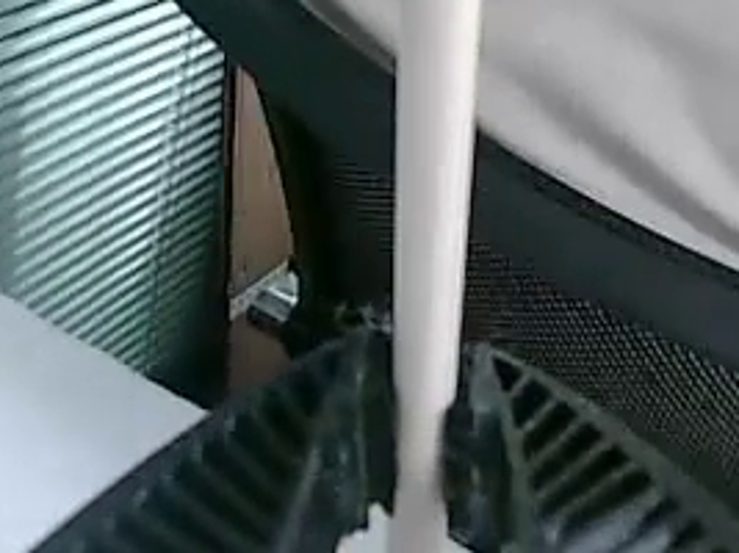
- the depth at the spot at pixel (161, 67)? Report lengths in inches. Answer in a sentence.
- It's 51.2 inches away.
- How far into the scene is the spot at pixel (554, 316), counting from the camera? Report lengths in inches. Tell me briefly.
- Maybe 19.3 inches.
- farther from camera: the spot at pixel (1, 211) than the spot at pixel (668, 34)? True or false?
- true
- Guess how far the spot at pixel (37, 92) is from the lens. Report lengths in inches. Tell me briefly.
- Roughly 46.0 inches.
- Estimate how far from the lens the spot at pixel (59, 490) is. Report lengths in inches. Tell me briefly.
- Maybe 19.5 inches.
